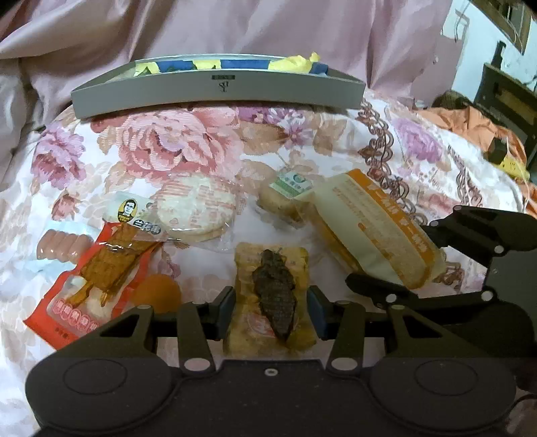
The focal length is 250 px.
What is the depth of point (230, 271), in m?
0.20
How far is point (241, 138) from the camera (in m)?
0.27
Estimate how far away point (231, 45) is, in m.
0.43
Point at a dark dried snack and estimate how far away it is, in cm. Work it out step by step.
Position in the image: (274, 296)
Edge pixels: (258, 302), (295, 289)
Size in the image = √((295 − 258)² + (302 − 289)²) = 39 px
Physical size ≈ 2.4 cm
Distance from the camera = focal length × physical size / size in the image = 250 × 2.4 / 39 = 15.4 cm
